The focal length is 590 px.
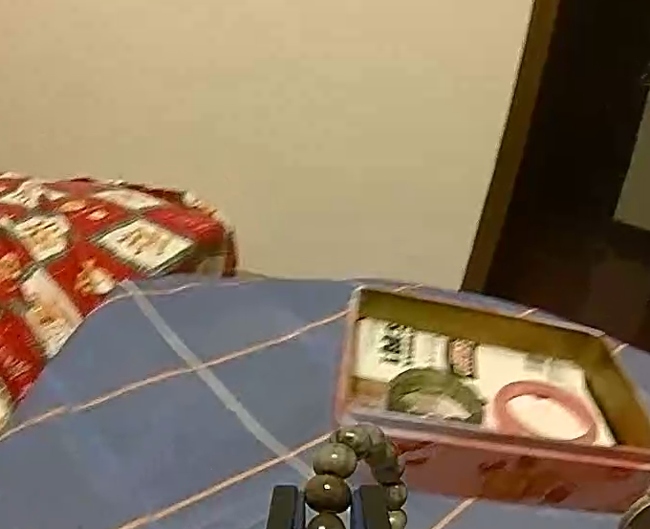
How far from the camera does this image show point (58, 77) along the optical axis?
1.465 m

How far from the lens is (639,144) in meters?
2.868

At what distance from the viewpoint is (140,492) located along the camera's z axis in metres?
0.265

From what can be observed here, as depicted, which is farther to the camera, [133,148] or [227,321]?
[133,148]

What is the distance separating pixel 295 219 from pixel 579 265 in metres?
1.662

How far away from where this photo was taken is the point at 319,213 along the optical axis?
1568mm

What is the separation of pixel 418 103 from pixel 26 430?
1.305 m

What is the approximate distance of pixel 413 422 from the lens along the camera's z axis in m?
0.288

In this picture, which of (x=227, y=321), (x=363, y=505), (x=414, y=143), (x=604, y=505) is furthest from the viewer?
(x=414, y=143)

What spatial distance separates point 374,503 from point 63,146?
1.672 m

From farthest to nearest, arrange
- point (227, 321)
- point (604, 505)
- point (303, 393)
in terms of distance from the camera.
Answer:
point (227, 321)
point (303, 393)
point (604, 505)

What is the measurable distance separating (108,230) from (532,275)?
2.067 meters

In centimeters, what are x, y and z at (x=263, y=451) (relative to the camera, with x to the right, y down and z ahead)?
(-3.4, 10.3, 31.4)

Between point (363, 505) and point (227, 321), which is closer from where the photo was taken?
point (363, 505)

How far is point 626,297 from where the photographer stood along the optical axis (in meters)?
2.393

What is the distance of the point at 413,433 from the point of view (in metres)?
0.291

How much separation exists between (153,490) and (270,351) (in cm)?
15.2

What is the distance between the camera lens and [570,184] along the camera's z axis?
299.3 cm

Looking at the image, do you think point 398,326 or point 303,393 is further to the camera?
point 398,326

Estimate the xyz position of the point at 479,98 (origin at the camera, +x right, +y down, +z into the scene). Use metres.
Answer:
(0.380, -0.423, 1.399)

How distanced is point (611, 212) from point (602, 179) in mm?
213

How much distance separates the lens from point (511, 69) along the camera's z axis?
136.2 cm

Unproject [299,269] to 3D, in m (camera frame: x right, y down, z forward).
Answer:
(-0.070, 0.013, 1.638)
